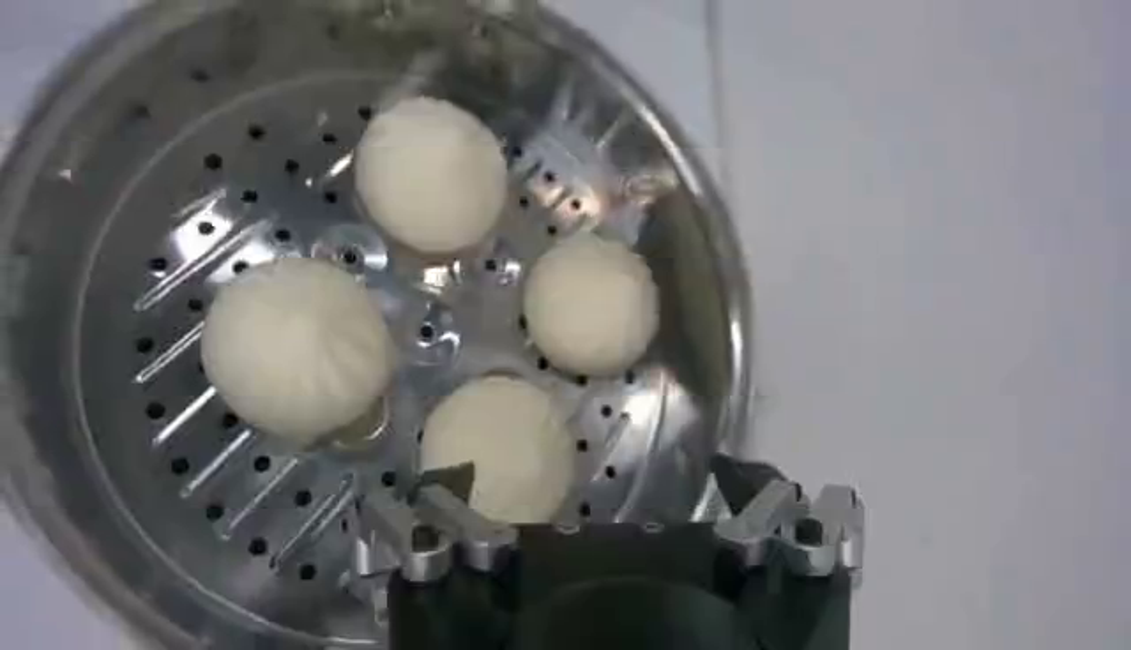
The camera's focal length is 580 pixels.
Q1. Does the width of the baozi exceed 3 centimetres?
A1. Yes

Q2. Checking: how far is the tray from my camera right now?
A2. 25.4 centimetres

